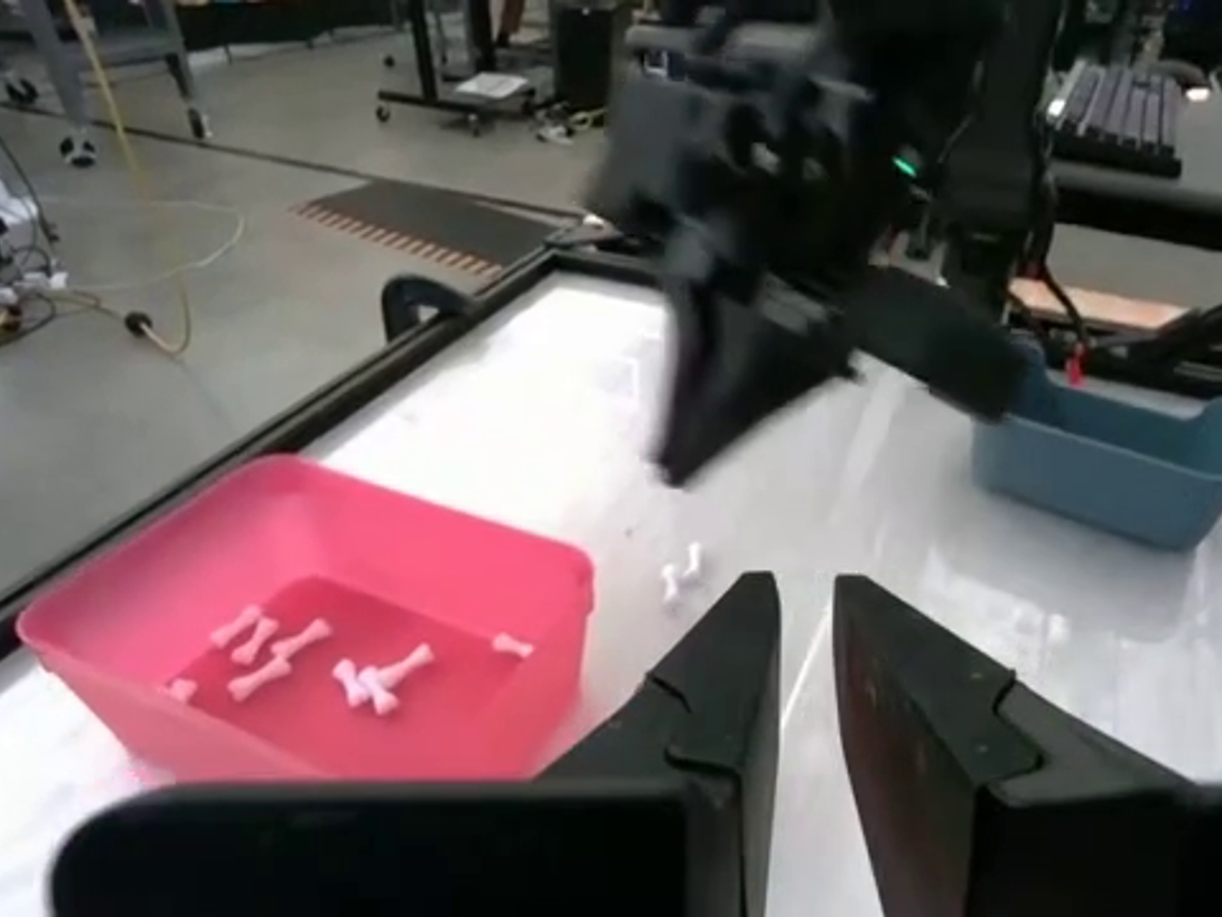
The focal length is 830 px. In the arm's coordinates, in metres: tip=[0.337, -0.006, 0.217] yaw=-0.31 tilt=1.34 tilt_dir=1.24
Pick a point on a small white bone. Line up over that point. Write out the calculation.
Small white bone: pixel (276, 671)
Where the gripper would land: below the image
Gap right in the image ≈ -0.194 m
Gap up in the image ≈ 0.169 m
Image right, in the arm's axes = (cos(yaw), sin(yaw)) = (cos(-0.31), sin(-0.31)) = (0.952, -0.305)
Image up, in the arm's axes = (-sin(yaw), cos(yaw)) = (0.305, 0.952)
Move = gap right * image right + gap up * image up = -0.194 * (0.952, -0.305) + 0.169 * (0.305, 0.952) = (-0.133, 0.220) m
Target = tip + move = (0.337, -0.006) + (-0.133, 0.220) = (0.204, 0.214) m
Length of the move = sqrt((-0.133)^2 + 0.220^2) = 0.257 m
Lined up to begin with (within 0.02 m)? 0.257 >= 0.02, so no
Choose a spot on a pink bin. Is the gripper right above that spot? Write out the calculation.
Pink bin: pixel (299, 543)
Where the gripper would land: below the image
Gap right in the image ≈ -0.208 m
Gap up in the image ≈ 0.235 m
Image right, in the arm's axes = (cos(yaw), sin(yaw)) = (cos(-0.31), sin(-0.31)) = (0.952, -0.305)
Image up, in the arm's axes = (-sin(yaw), cos(yaw)) = (0.305, 0.952)
Move = gap right * image right + gap up * image up = -0.208 * (0.952, -0.305) + 0.235 * (0.305, 0.952) = (-0.126, 0.287) m
Target = tip + move = (0.337, -0.006) + (-0.126, 0.287) = (0.211, 0.281) m
Length of the move = sqrt((-0.126)^2 + 0.287^2) = 0.313 m
Lined up (within 0.02 m)? 0.313 >= 0.02, so no
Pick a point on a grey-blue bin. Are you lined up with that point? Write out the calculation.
Grey-blue bin: pixel (1136, 469)
Where the gripper would land: below the image
Gap right in the image ≈ 0.216 m
Gap up in the image ≈ 0.285 m
Image right, in the arm's axes = (cos(yaw), sin(yaw)) = (cos(-0.31), sin(-0.31)) = (0.952, -0.305)
Image up, in the arm's axes = (-sin(yaw), cos(yaw)) = (0.305, 0.952)
Move = gap right * image right + gap up * image up = 0.216 * (0.952, -0.305) + 0.285 * (0.305, 0.952) = (0.293, 0.205) m
Target = tip + move = (0.337, -0.006) + (0.293, 0.205) = (0.630, 0.199) m
Length of the move = sqrt(0.293^2 + 0.205^2) = 0.358 m
Lined up (within 0.02 m)? 0.358 >= 0.02, so no
